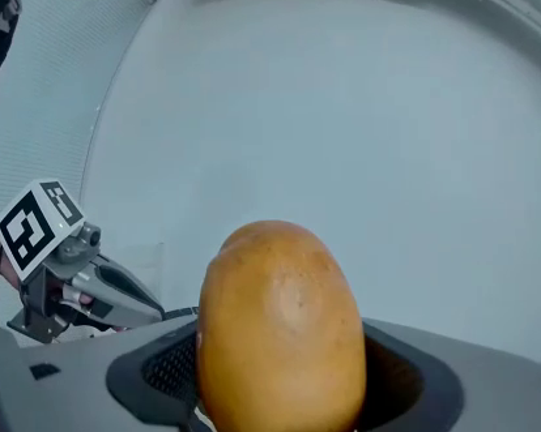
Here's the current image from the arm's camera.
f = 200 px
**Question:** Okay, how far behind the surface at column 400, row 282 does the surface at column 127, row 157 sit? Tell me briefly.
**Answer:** That's about 34.3 cm.

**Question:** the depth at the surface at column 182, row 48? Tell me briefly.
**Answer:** Around 108.5 cm.

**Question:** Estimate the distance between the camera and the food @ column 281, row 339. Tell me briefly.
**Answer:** Its depth is about 5.6 cm.

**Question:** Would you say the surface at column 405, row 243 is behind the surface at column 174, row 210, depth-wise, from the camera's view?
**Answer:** no

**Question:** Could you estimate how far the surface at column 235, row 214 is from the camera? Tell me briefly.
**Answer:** Estimated at 95.8 cm.

